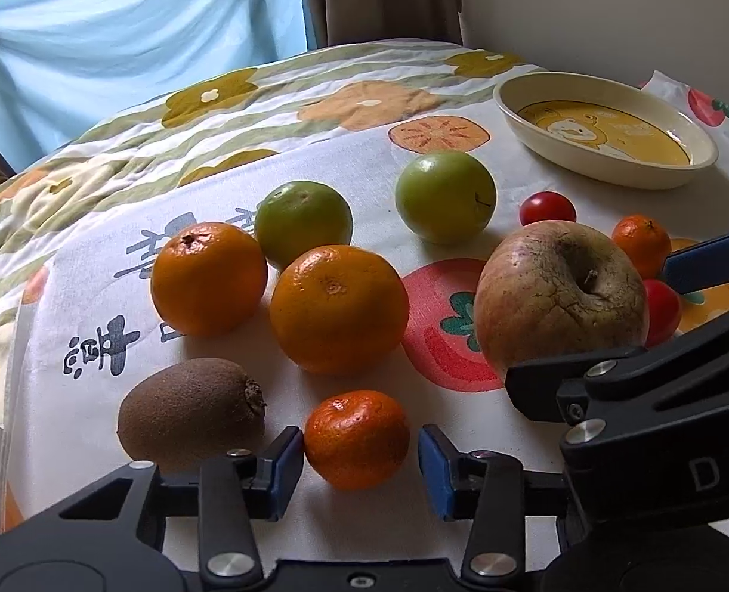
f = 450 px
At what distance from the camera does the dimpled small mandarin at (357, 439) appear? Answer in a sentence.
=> That's 5.5 inches.
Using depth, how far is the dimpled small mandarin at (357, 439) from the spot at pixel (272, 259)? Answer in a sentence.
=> They're about 4.6 inches apart.
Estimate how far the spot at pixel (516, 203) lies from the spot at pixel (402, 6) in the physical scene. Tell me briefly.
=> Somewhere around 55.9 inches.
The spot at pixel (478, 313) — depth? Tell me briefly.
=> Roughly 6.3 inches.
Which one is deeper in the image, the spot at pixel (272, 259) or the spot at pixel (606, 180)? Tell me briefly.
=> Looks like the spot at pixel (606, 180).
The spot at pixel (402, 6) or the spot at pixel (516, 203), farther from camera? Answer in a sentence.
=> That's the spot at pixel (402, 6).
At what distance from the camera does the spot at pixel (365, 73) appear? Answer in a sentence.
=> I'd say 39.4 inches.
